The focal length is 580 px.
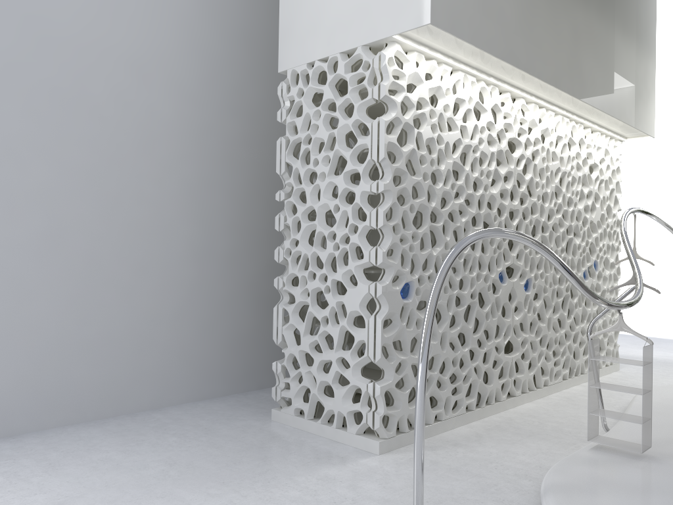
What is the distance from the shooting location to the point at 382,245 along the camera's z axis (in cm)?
439

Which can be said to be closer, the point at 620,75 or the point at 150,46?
the point at 150,46

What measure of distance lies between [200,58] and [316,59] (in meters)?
1.55

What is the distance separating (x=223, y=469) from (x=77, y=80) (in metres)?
3.42

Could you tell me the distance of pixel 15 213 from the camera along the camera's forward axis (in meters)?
4.63

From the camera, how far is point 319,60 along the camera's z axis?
4880 mm

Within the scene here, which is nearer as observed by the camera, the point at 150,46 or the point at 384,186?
the point at 384,186

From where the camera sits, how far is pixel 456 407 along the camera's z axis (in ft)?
16.9

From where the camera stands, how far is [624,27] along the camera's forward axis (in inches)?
269

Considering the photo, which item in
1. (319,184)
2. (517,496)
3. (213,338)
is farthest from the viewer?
(213,338)

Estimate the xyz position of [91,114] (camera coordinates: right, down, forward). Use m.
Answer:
(-2.13, -1.20, 5.05)

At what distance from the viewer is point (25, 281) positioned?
4.68 meters

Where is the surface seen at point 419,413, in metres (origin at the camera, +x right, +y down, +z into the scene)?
(0.47, 0.91, 3.28)

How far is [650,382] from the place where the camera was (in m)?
3.98

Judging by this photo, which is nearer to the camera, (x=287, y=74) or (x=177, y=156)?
(x=287, y=74)

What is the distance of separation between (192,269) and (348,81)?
2.45 metres

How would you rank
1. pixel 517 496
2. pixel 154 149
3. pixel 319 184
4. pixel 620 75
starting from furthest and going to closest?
pixel 620 75 → pixel 154 149 → pixel 319 184 → pixel 517 496

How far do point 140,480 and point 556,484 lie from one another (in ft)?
8.50

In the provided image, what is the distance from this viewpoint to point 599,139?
7.38 metres

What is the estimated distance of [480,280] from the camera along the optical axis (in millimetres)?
5353

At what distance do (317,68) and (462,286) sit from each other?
2295mm

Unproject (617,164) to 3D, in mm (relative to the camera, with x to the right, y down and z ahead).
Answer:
(3785, -1191, 7851)

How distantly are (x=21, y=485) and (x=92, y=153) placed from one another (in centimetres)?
272
